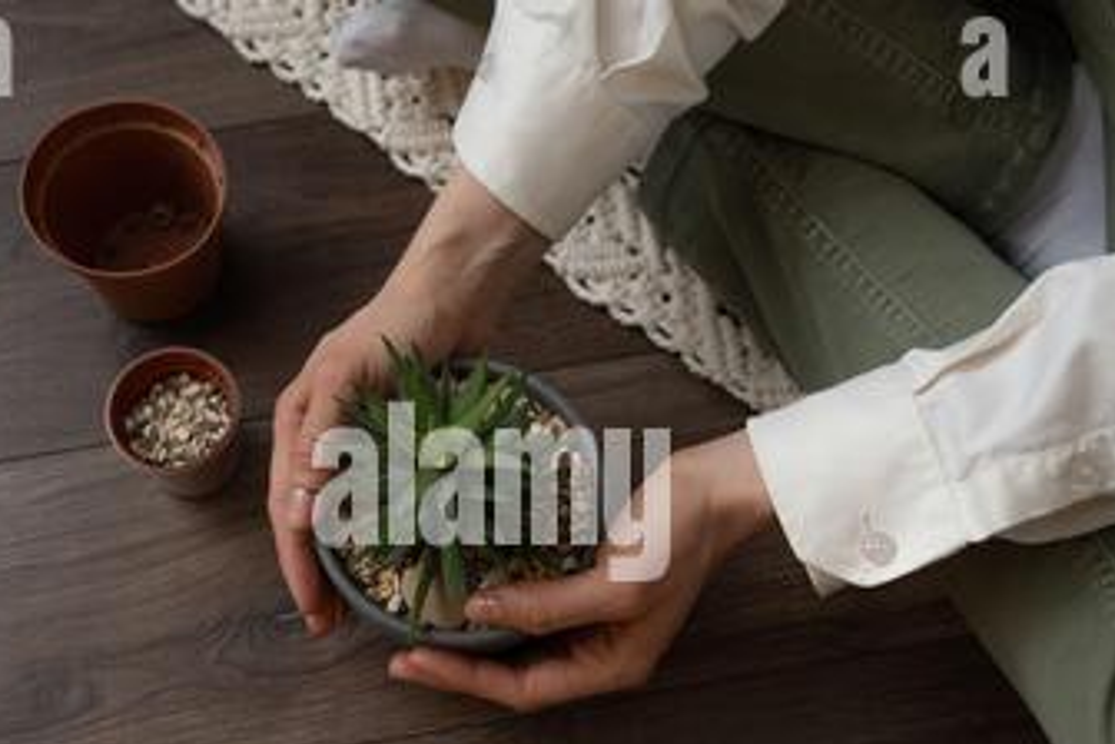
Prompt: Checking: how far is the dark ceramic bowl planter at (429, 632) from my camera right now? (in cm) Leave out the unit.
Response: 118.8

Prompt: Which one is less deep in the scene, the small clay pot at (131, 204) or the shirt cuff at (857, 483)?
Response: shirt cuff

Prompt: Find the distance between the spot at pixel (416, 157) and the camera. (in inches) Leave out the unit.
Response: 55.2

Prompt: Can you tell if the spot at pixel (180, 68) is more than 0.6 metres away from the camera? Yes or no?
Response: yes

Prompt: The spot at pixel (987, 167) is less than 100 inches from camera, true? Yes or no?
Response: yes

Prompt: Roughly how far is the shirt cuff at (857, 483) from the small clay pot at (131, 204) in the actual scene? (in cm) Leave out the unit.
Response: 51.8

